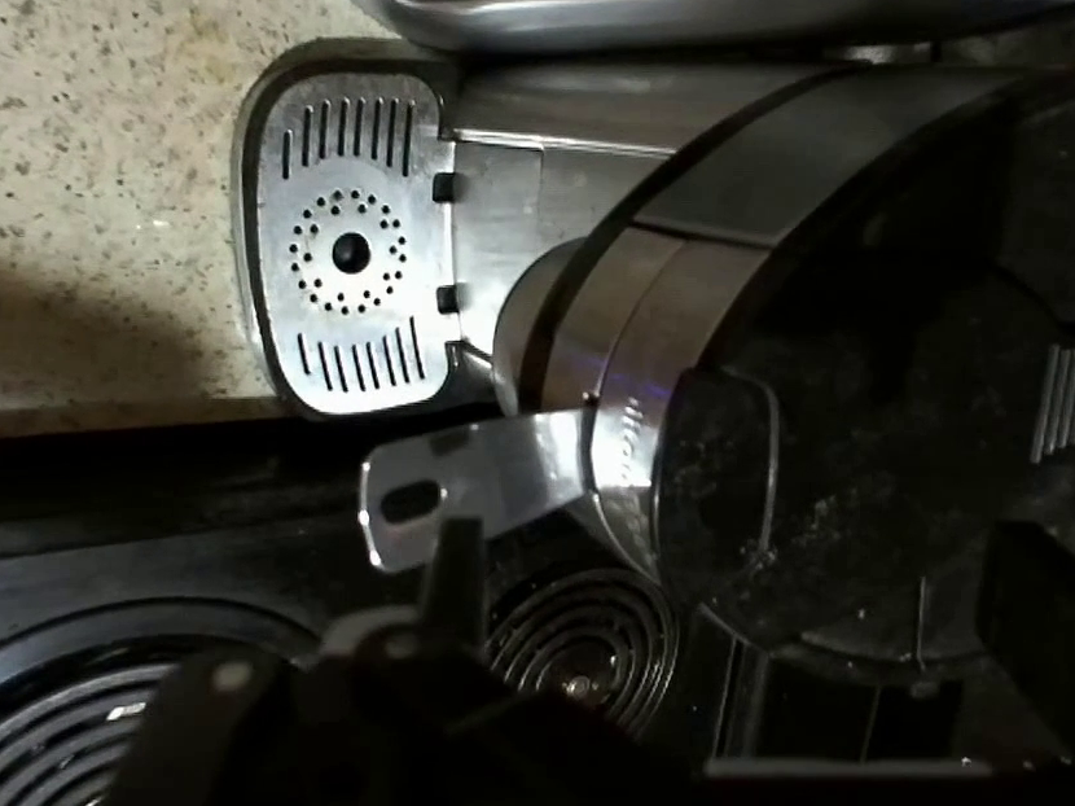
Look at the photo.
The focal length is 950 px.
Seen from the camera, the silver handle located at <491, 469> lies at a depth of 19 cm.
